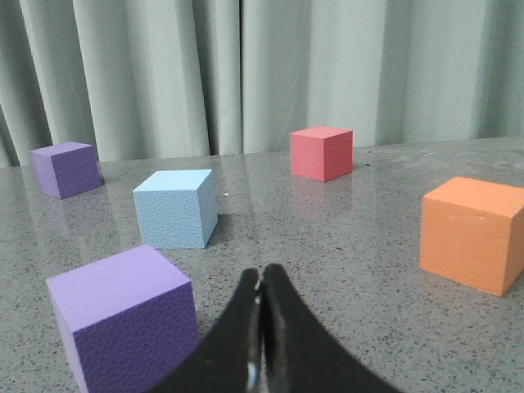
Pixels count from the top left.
Question: Is the strip of image to the left of the purple cube at (127, 324) narrower than the strip to its right?
Answer: Yes.

Question: Nudging the pebbled blue block at (177, 208) sideways with fingers on its left side in the camera's view: away from the gripper or toward the gripper?
Answer: Toward the gripper.

Question: If the orange cube at (472, 234) and the pebbled blue block at (177, 208) were swept leftward together in the camera's view, which of the orange cube at (472, 234) or the pebbled blue block at (177, 208) would be at the back, liable to be bumped from behind?
Answer: The orange cube.

Question: If a crop mistakenly cut the purple cube at (127, 324) out of the photo, which half was kept, left or right?
Answer: Right.

Question: Turning the picture 90 degrees anticlockwise into portrait, which half would hold the orange cube at (472, 234), the bottom or top?
Answer: Top.

